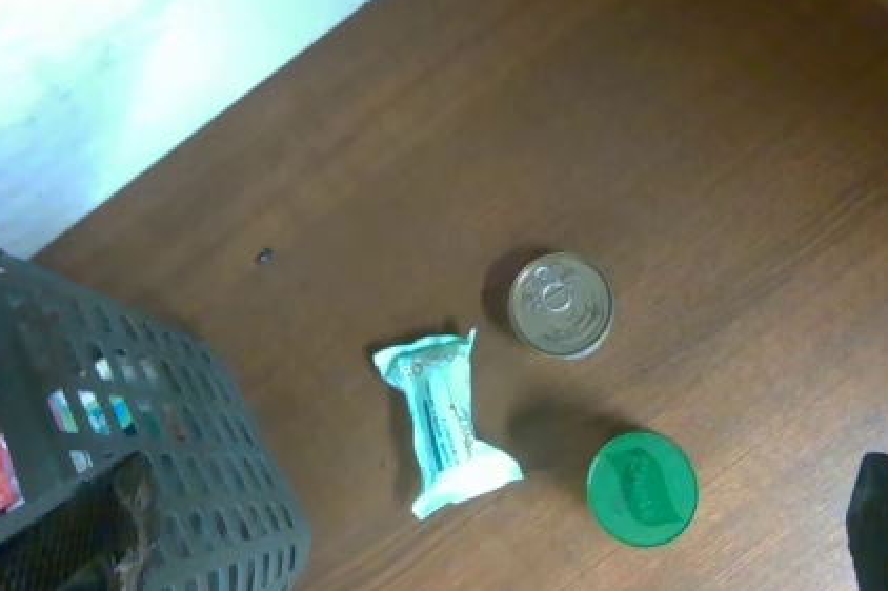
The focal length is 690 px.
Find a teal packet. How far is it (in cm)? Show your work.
Location: (468, 467)
Edges: (417, 342), (469, 498)
Apparent size = √((469 − 417)² + (498 − 342)²) = 164 px
Real size ≈ 11.5 cm
Depth = focal length × real size / apparent size = 690 × 11.5 / 164 = 48.4 cm
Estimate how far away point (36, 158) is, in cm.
54.3
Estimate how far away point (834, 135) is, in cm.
52.3
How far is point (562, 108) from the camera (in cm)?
56.9
